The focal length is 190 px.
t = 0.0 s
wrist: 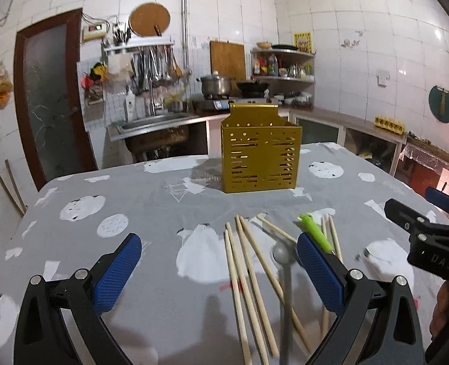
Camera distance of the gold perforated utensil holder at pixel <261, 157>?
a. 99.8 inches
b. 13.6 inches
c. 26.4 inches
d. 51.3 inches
b
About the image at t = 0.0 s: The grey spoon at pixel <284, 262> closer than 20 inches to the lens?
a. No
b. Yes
b
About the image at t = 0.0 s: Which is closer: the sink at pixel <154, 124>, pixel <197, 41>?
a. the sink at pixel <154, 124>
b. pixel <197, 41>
a
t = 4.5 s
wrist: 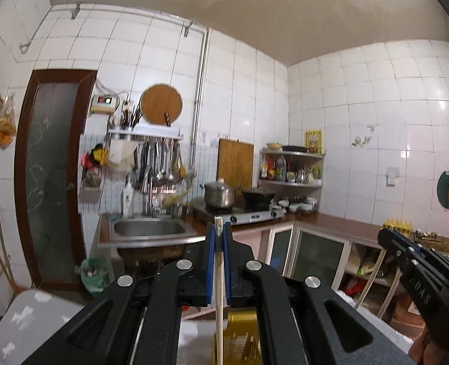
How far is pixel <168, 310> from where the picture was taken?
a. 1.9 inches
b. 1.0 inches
a
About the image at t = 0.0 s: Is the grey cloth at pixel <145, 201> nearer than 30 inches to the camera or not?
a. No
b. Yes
b
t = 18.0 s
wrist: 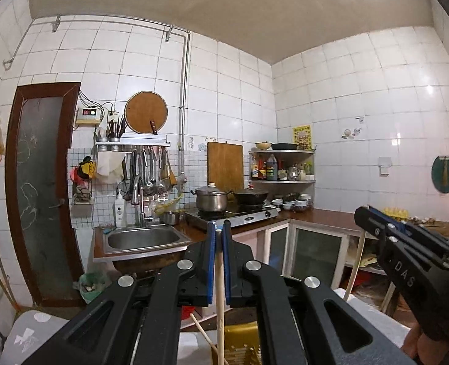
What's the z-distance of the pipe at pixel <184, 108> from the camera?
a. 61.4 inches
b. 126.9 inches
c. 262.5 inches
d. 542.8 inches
a
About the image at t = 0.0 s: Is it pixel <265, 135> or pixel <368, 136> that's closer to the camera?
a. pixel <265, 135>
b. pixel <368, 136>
a
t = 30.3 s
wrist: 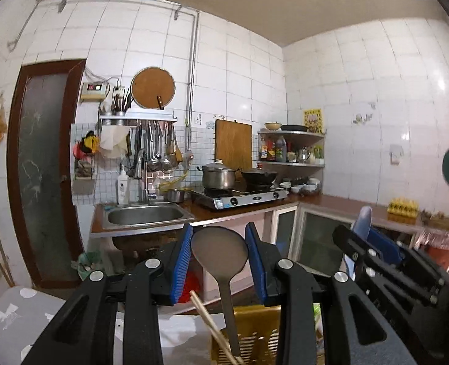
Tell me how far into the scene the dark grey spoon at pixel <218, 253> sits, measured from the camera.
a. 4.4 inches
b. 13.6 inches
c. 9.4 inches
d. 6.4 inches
a
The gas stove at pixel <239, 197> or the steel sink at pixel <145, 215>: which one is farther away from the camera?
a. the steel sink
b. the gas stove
b
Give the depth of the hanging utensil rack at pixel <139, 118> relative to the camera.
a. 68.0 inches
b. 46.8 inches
b
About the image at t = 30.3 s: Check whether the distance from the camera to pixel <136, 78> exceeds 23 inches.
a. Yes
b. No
a
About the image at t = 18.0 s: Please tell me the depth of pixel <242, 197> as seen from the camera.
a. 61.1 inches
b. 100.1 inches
a
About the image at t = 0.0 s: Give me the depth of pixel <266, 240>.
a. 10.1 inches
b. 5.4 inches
a
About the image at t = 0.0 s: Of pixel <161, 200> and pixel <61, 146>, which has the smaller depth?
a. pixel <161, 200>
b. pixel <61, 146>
a
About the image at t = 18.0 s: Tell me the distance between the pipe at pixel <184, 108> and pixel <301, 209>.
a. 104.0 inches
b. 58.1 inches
b
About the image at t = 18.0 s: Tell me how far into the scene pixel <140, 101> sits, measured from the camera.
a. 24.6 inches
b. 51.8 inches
b
